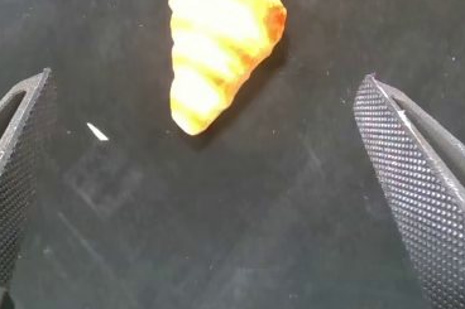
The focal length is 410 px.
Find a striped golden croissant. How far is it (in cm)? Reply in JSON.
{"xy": [225, 30], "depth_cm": 27.3}
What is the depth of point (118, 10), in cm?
34.8
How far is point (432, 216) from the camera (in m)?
0.088
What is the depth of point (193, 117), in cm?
28.3
